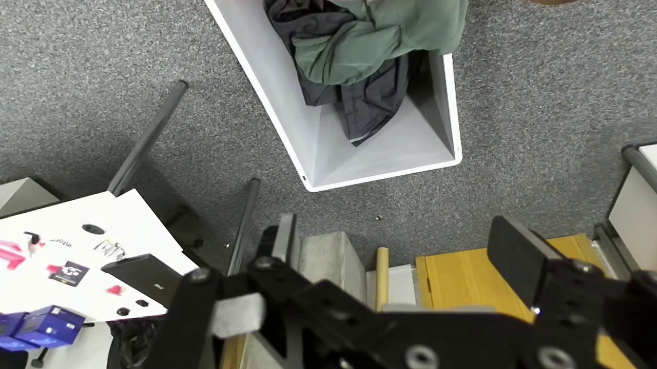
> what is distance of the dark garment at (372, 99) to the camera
approximately 0.990 m
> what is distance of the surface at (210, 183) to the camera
approximately 2.041 m
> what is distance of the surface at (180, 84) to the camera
approximately 1.534 m
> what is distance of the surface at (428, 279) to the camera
approximately 2.369 m
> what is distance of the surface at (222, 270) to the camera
approximately 2.755 m
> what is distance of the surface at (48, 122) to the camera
approximately 1.773 m
